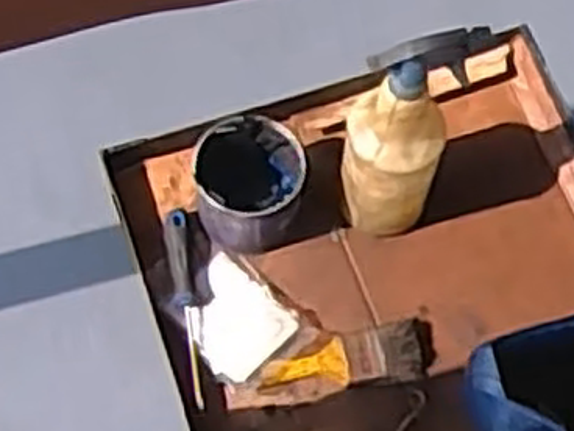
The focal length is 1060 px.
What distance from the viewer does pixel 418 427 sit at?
0.967 meters

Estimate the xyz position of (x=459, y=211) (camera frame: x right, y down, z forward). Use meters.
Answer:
(0.170, -0.004, 1.056)

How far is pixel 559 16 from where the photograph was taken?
2222 millimetres

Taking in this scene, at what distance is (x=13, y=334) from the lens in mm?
1799

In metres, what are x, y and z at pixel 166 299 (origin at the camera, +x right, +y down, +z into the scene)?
(-0.112, 0.077, 0.985)

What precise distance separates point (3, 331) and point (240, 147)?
950mm

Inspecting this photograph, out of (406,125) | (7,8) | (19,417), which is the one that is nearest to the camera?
(7,8)

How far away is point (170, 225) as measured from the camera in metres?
1.018

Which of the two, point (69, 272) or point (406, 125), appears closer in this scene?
point (406, 125)

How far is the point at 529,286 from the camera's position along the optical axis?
1.016 metres

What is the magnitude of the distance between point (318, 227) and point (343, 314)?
0.088m

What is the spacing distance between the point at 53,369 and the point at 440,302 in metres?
0.954

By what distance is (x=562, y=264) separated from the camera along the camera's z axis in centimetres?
102.1

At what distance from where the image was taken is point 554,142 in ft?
3.498

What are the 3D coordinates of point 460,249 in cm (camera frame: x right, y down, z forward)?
(16.8, 3.2, 103.5)

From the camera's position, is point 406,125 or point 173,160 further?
point 173,160

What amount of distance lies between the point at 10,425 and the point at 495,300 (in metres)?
1.031

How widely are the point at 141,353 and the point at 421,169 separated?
0.989 metres

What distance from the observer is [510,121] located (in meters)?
1.080

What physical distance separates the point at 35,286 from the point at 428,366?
0.997 metres

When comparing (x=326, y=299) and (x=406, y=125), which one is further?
(x=326, y=299)

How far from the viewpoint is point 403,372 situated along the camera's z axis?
971mm

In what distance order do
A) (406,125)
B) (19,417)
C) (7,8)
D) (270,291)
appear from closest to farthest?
(7,8) → (406,125) → (270,291) → (19,417)
